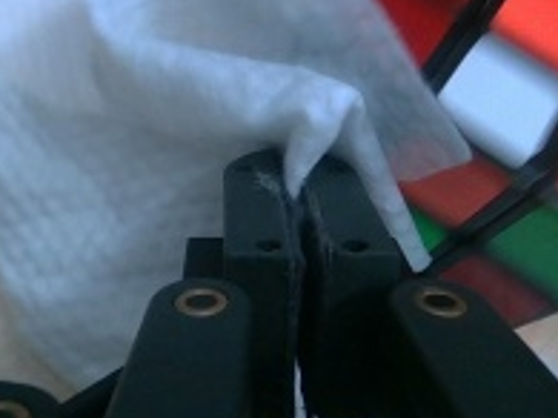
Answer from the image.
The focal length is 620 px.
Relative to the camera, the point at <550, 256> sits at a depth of 3.6 inches.
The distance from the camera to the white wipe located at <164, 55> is 3.4 inches.
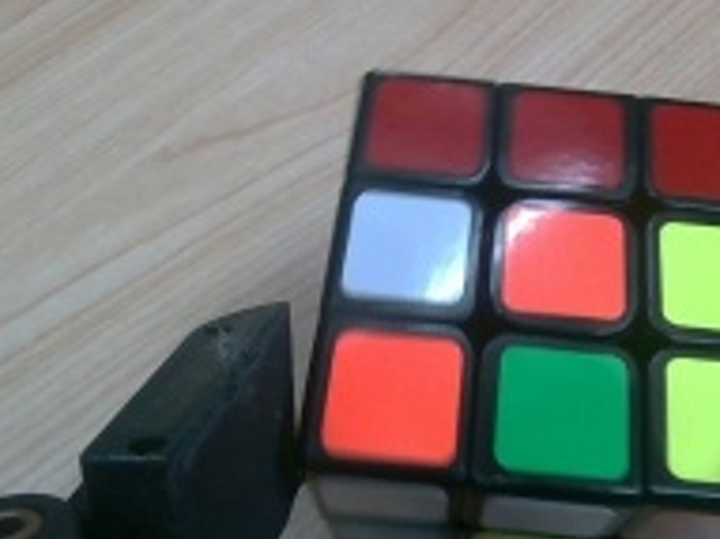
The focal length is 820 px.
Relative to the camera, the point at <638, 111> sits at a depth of 3.9 inches.
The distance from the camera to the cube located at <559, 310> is 3.4 inches.
